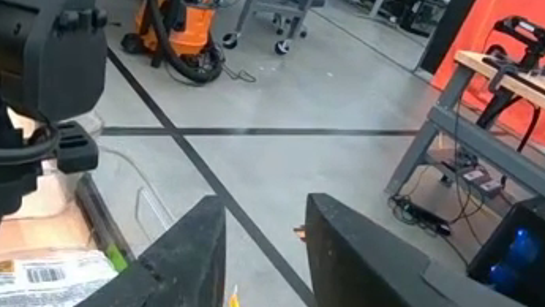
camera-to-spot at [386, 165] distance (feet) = 10.4
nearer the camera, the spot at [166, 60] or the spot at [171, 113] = spot at [171, 113]
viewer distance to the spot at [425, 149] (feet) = 8.9
